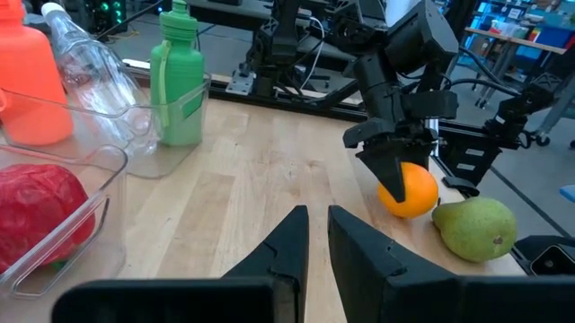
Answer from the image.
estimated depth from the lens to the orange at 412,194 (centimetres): 36.8
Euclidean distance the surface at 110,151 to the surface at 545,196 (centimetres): 294.3
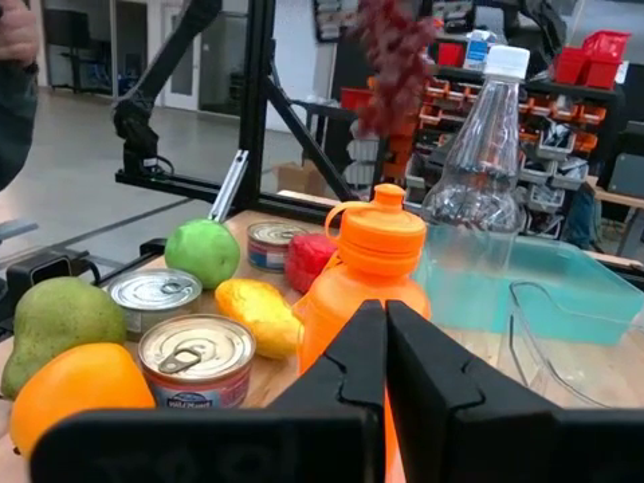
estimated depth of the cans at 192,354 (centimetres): 32.8
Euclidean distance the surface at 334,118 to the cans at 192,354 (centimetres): 331.1
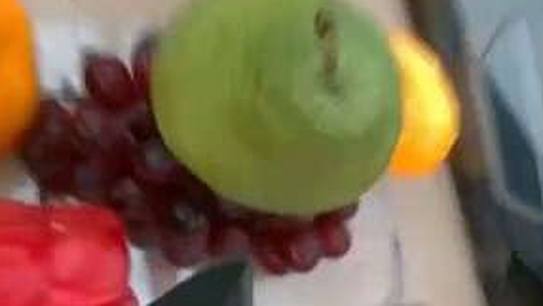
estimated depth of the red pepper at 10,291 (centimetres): 15.9
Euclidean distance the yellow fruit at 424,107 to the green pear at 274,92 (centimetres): 9.0
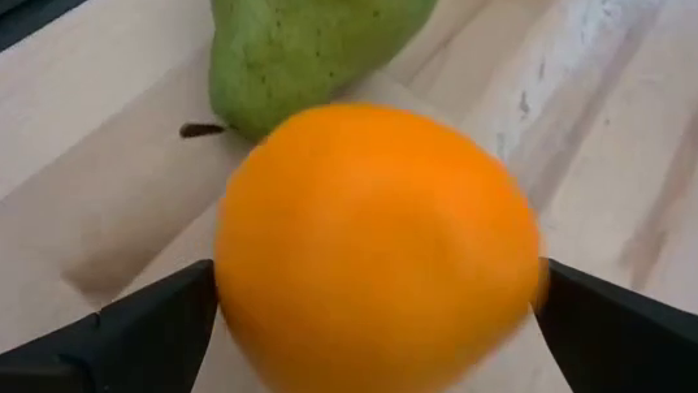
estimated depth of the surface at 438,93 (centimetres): 17.4
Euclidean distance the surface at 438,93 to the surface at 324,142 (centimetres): 10.3
